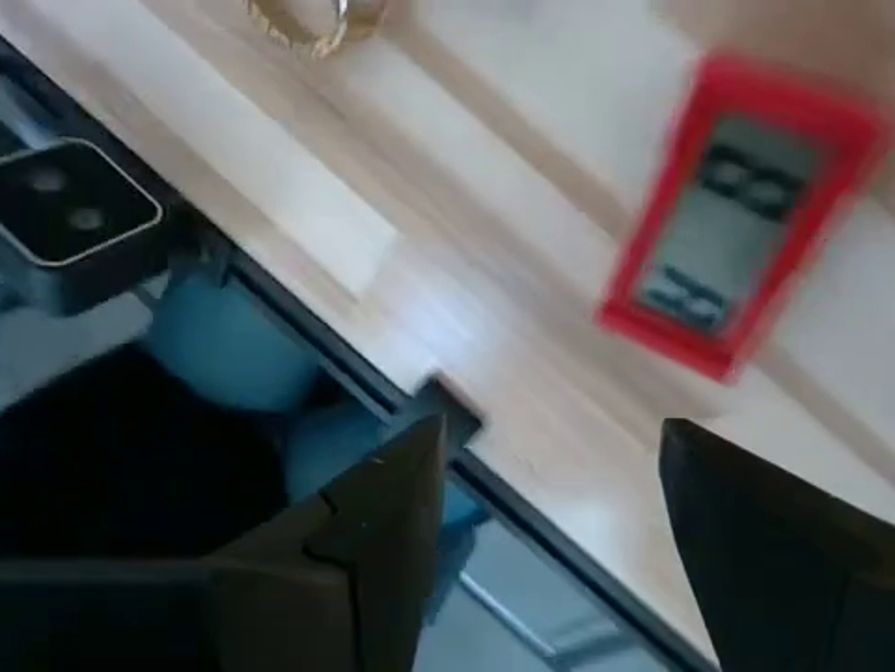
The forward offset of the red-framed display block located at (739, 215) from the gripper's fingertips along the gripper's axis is 0.025m.
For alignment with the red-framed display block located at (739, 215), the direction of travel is right.
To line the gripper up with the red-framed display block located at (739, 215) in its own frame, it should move 0.038m right and 0.037m up.
